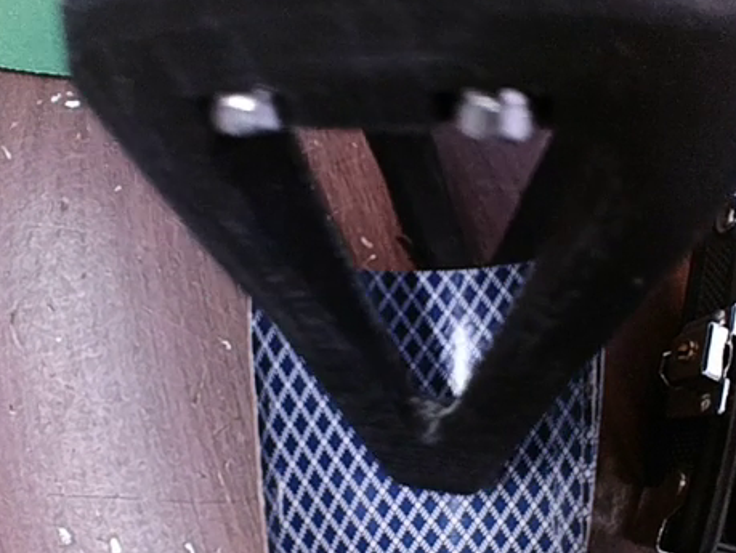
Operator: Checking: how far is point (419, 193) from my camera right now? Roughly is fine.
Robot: 11 cm
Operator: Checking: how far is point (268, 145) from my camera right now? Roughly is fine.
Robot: 5 cm
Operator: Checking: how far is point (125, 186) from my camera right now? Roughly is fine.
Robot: 13 cm
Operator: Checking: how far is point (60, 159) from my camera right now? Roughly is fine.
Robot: 13 cm
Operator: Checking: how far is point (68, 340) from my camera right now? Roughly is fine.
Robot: 12 cm
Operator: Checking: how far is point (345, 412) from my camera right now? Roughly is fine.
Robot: 7 cm
